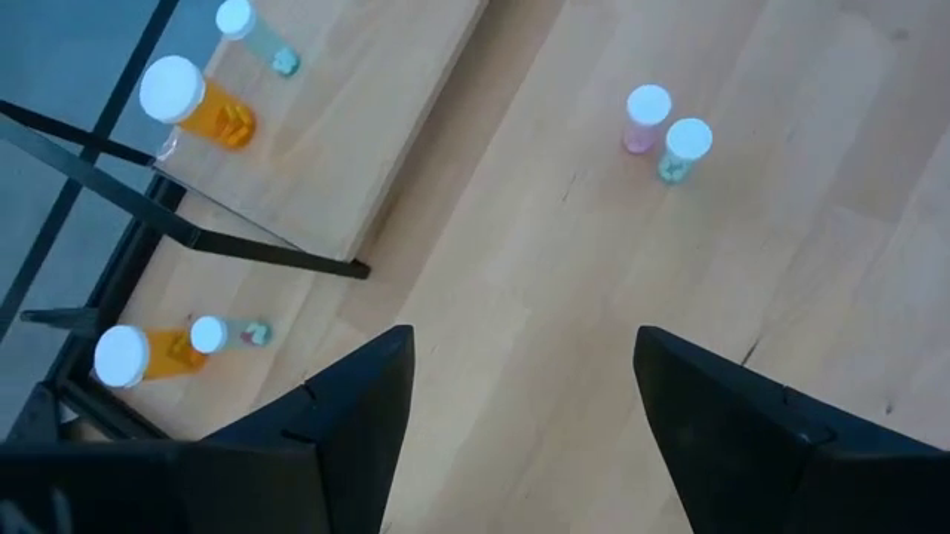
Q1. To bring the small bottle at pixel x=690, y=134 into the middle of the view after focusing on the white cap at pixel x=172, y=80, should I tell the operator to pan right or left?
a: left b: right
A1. b

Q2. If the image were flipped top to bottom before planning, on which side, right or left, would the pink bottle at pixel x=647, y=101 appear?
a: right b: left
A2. a

